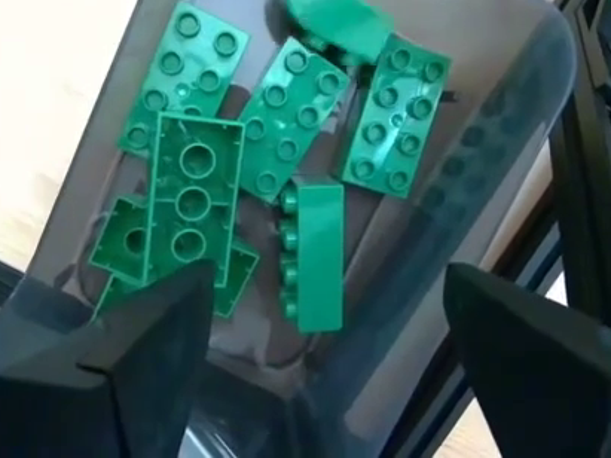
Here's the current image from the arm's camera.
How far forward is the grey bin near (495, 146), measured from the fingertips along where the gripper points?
about 109 millimeters

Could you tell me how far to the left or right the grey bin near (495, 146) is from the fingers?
right by 80 millimeters

